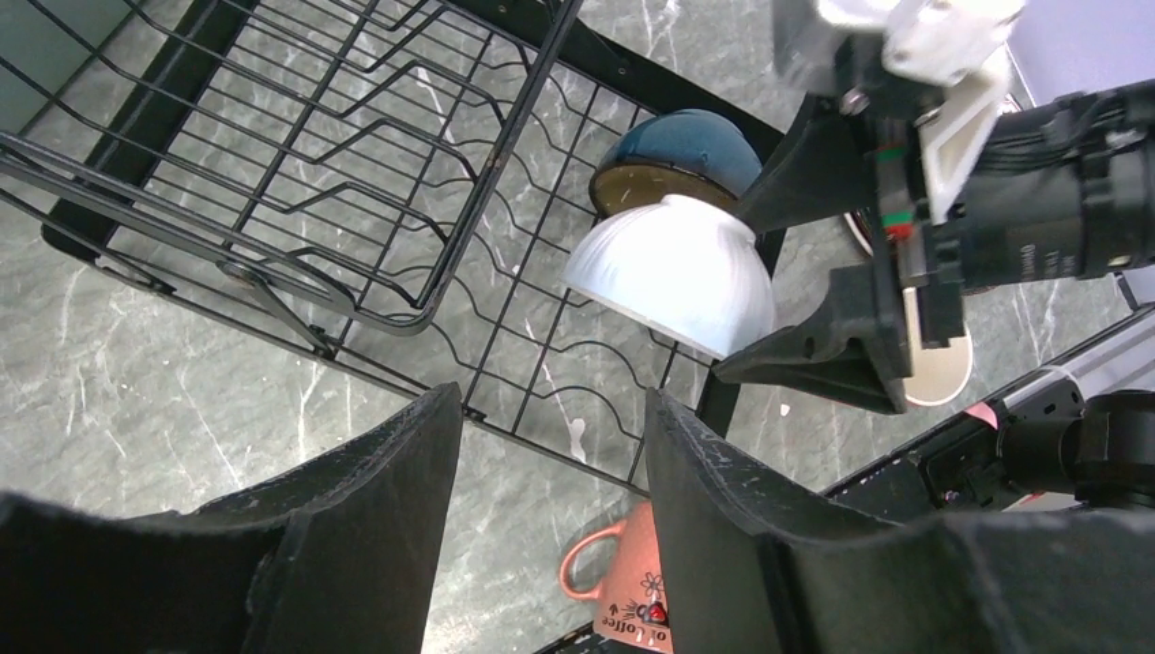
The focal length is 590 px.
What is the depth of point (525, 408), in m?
0.425
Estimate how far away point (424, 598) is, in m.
0.114
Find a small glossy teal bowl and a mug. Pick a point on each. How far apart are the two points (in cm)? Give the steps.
Small glossy teal bowl: at (684, 156), depth ≈ 34.6 cm
Mug: at (627, 593), depth ≈ 37.0 cm
Offset in the image plane ≈ 27.0 cm
Depth offset = 37.0 - 34.6 = 2.4 cm
Straight-line distance = √(offset in the image plane² + depth offset²) = √(27.0² + 2.4²) = 27.1 cm
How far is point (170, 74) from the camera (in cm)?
39.0
